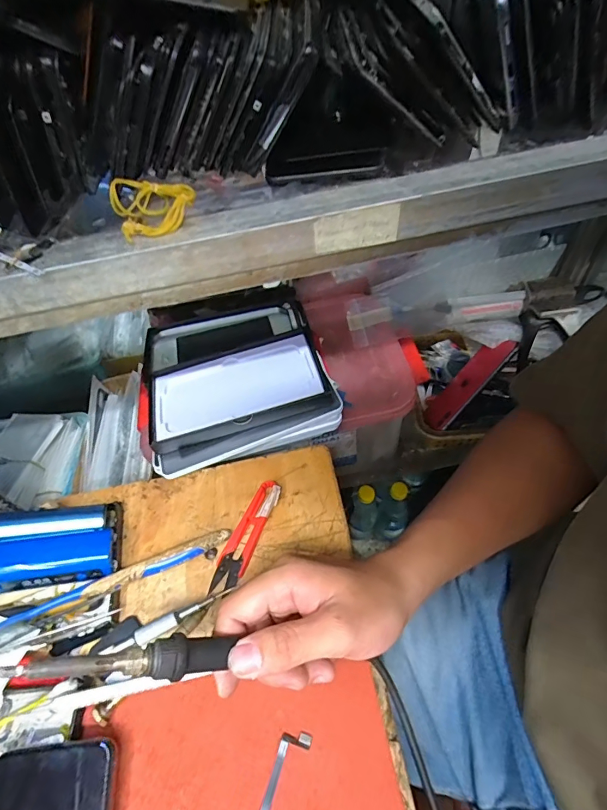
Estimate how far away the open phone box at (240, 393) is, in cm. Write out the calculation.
Edge pixels: (149, 421), (323, 369)
Actual size: about 18.7 cm
Apparent size = sqrt((323 - 149)^2 + (421 - 369)^2) = 182 px
Focal length: about 430 px
Depth = focal length * actual size / apparent size = 430 * 18.7 / 182 = 44.2 cm
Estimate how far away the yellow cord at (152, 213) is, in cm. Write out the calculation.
Edge pixels: (108, 197), (195, 197)
Actual size: about 5.1 cm
Apparent size = 195 - 108 = 87 px
Depth = focal length * actual size / apparent size = 430 * 5.1 / 87 = 25.2 cm
